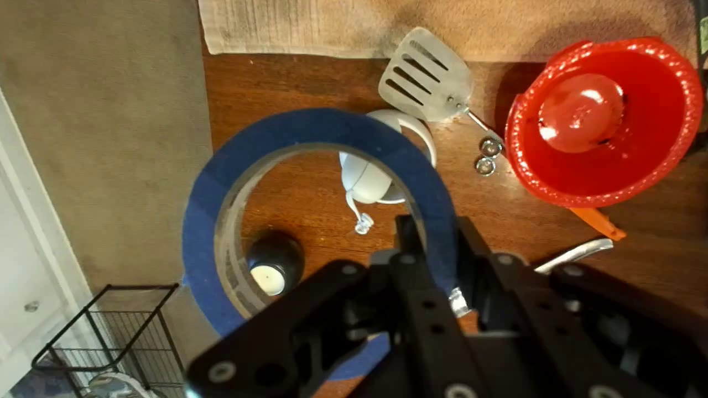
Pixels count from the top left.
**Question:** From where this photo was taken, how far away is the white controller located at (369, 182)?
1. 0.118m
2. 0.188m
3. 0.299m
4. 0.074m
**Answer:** 3

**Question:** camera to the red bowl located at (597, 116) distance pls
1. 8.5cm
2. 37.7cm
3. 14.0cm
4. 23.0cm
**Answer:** 2

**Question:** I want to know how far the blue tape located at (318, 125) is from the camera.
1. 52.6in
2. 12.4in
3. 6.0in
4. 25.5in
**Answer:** 3

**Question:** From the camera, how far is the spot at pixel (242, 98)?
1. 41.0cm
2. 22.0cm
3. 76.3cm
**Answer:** 1

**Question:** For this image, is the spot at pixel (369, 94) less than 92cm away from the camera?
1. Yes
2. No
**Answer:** 1

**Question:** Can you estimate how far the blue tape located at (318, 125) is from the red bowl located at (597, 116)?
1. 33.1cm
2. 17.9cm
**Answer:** 1

